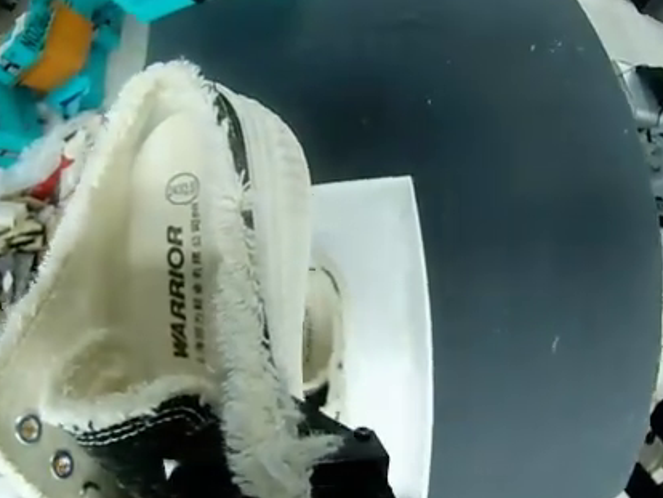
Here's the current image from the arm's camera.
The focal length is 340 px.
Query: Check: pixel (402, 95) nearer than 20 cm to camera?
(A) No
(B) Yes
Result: A
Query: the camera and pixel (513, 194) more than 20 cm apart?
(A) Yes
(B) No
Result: A
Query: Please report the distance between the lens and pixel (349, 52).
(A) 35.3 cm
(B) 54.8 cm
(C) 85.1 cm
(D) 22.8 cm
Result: A
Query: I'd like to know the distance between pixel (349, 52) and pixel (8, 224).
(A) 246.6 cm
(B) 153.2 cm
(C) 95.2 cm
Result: B
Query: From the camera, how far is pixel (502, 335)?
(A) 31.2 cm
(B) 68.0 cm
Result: A
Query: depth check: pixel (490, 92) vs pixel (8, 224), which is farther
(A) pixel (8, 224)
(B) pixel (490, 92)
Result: A
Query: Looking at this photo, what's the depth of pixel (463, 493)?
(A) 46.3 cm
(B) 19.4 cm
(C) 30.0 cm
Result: C
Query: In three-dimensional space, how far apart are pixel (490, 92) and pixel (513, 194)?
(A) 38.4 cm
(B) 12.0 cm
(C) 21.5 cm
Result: B
